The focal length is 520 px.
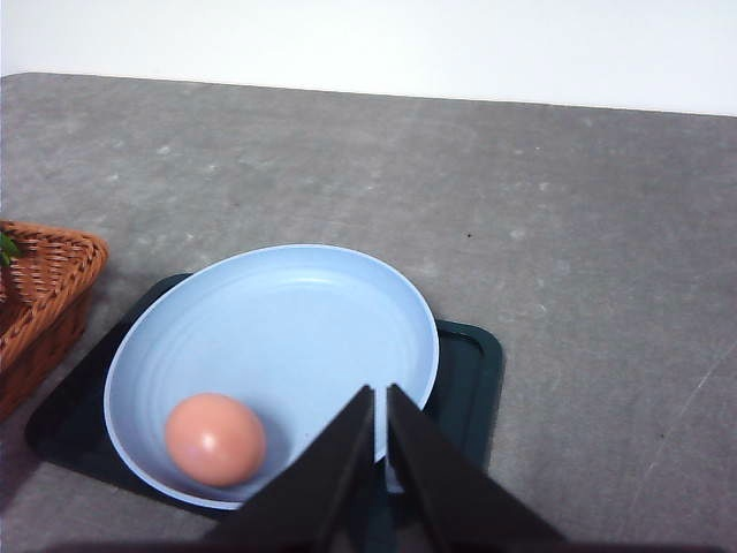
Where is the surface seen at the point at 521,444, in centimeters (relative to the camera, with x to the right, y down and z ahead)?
(8.1, 9.6, 29.6)

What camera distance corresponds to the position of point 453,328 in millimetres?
355

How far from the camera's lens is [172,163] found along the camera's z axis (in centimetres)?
57.9

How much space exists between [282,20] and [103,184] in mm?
311

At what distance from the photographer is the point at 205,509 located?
27.1cm

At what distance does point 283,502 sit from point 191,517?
236 mm

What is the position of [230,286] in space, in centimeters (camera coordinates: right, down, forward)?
(-10.7, 0.8, 37.9)

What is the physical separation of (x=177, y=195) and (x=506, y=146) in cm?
34.7

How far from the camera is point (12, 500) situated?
0.934ft

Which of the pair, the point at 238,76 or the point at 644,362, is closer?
the point at 644,362

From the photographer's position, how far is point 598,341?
350 millimetres

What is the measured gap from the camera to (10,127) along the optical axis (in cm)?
67.7

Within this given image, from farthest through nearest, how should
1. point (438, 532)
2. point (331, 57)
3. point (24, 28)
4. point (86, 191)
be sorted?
point (24, 28), point (331, 57), point (86, 191), point (438, 532)

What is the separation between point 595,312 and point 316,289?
201mm

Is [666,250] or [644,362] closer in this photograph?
[644,362]

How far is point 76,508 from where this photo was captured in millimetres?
280

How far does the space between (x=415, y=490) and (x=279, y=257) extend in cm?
32.4

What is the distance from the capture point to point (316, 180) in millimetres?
533

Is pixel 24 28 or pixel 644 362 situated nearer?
pixel 644 362

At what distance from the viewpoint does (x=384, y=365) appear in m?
0.331

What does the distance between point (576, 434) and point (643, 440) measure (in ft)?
0.118

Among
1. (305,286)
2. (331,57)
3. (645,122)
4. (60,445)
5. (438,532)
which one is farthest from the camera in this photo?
(331,57)

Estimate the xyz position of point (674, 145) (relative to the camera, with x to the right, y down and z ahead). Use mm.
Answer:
(308, -135, 546)
